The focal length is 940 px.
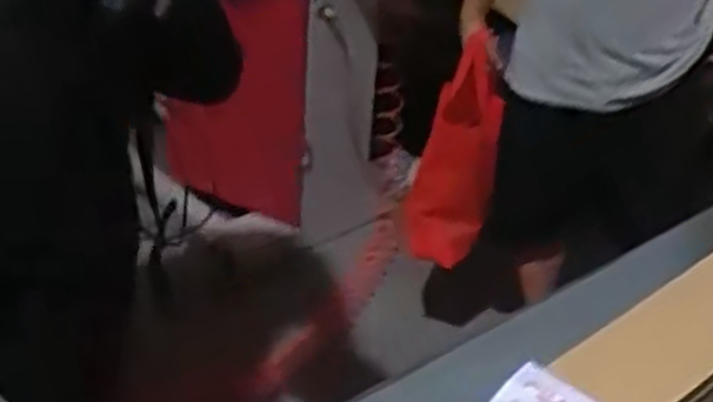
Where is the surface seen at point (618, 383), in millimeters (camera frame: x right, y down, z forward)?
(176, 123, 629)

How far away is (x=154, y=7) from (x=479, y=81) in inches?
33.59

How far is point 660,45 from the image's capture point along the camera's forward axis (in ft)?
4.879

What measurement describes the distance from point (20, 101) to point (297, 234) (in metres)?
1.051

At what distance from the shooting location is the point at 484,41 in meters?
1.539

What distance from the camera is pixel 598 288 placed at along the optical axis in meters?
0.963

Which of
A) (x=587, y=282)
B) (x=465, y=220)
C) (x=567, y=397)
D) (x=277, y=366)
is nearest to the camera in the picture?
(x=567, y=397)

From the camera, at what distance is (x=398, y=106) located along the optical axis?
1951 mm

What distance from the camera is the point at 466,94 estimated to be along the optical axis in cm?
155.9

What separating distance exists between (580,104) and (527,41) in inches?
5.34

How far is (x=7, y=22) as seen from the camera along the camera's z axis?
0.900 metres

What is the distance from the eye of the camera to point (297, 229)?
6.552 ft

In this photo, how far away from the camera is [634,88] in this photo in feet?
5.037

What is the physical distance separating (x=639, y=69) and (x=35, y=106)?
0.958 m

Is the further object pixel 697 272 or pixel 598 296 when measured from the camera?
pixel 598 296

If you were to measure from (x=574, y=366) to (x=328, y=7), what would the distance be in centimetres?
114.6

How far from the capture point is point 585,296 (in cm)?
95.5

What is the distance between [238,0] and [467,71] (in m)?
0.760

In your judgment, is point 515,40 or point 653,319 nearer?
point 653,319

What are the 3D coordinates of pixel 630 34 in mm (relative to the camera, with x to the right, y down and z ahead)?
(435, -265, 1476)

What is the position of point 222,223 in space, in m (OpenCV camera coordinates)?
(-0.277, 0.047, 1.971)

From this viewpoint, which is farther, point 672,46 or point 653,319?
point 672,46

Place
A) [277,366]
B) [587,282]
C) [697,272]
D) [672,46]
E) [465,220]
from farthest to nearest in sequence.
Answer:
[277,366], [465,220], [672,46], [587,282], [697,272]
